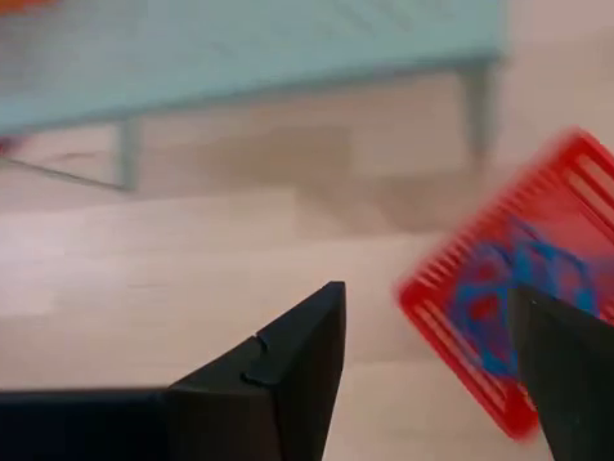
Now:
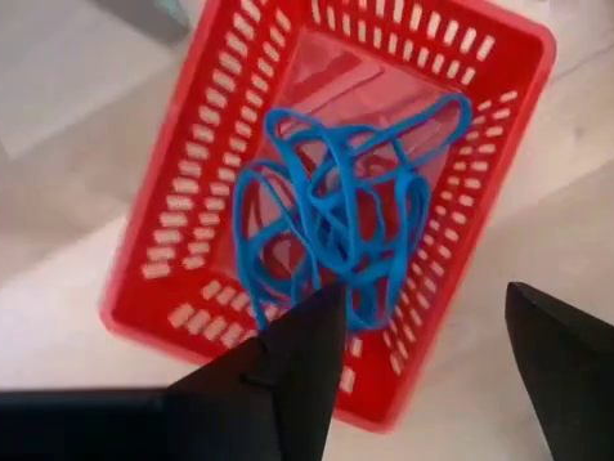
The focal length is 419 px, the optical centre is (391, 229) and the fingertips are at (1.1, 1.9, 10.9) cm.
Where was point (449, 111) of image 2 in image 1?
out of view
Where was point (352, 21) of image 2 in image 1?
[596, 196]
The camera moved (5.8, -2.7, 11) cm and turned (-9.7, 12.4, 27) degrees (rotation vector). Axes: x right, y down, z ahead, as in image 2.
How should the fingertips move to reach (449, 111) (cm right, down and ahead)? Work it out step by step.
In image 1: out of view, so can't triangulate
Estimated depth ≈ 19.5 cm
Right of the camera = (x - centre x) × depth / focal length = (449 - 391) × 19.5 / 419 = 2.7 cm
Down from the camera = (y - centre y) × depth / focal length = (111 - 229) × 19.5 / 419 = -5.5 cm
Offset = (right, down, depth) - fingertips = (2.7, -5.5, 19.5) - (1.1, 1.9, 10.9) = (1.6, -7.4, 8.6) cm
Between the fingers? no
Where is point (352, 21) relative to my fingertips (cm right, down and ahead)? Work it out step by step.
In image 1: (596, 196)
Lens distortion: small
With the camera's turn undone = (596, 196) rotated by (9.7, -12.4, -27) degrees = (451, 63)
Parallax in x = 451 - 352 = 99 px
Pixels from centre = 451 - 391 = 60 px
Depth = (focal length × move right - pixels from centre × move ahead) / parallax = (419 × 5.8 - 60 × 11) / 99 = (2430.2 - 660) / 99 = 1770.2 / 99 = 17.9 cm
Right of the camera = (x - centre x) × depth / focal length = (352 - 391) × 17.9 / 419 = -1.7 cm
Down from the camera = (y - centre y) × depth / focal length = (21 - 229) × 17.9 / 419 = -8.9 cm
Offset = (right, down, depth) - fingertips = (-1.7, -8.9, 17.9) - (1.1, 1.9, 10.9) = (-2.8, -10.8, 7.0) cm
Between the fingers? no
